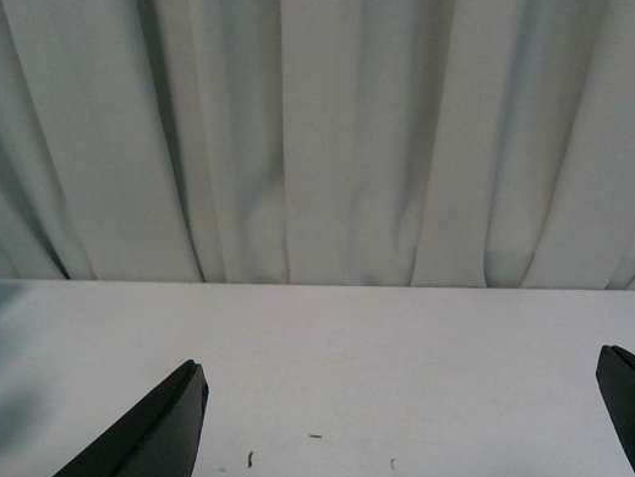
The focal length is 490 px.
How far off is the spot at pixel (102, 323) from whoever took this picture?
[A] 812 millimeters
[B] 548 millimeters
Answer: B
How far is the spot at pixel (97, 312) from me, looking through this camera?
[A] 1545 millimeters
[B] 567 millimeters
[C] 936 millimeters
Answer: B
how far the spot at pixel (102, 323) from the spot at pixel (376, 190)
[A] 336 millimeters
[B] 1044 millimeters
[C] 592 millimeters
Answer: A
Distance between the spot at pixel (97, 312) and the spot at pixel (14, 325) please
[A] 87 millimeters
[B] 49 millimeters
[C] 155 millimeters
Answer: A
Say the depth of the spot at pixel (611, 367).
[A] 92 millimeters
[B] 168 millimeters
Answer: A
